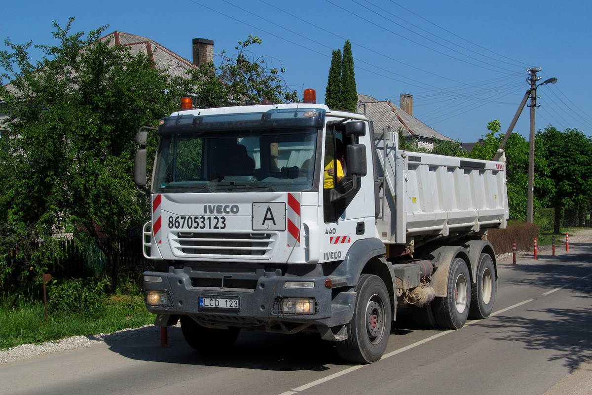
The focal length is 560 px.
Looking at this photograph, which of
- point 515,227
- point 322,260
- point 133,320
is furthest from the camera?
point 515,227

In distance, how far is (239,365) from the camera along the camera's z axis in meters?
6.86

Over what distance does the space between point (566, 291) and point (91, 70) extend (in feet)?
39.6

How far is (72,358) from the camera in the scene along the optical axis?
23.8 ft

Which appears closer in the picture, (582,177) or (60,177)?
(60,177)

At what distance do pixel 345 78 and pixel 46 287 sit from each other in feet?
89.9

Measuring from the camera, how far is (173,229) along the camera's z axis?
632 cm

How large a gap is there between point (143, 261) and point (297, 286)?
9.57 meters

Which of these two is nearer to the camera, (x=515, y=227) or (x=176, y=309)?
(x=176, y=309)

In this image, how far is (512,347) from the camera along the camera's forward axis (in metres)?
7.60

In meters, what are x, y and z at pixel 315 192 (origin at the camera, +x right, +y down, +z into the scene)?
(0.20, -0.05, 5.84)

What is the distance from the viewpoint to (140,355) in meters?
7.36

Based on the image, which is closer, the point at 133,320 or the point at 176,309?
the point at 176,309

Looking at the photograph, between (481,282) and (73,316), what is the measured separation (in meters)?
7.22

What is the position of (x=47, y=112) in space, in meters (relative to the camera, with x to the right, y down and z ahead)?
(-4.94, -1.69, 11.18)

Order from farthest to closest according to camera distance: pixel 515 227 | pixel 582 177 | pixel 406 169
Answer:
1. pixel 582 177
2. pixel 515 227
3. pixel 406 169

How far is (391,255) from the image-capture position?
7965mm

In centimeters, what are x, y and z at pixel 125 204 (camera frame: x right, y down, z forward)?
(-333, 13, 1097)

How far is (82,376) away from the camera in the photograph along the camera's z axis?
251 inches

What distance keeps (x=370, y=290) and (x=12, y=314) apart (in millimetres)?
6911

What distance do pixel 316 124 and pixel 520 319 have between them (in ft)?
20.0

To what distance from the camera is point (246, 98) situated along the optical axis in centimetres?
1617

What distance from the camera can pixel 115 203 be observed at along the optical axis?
1118 cm
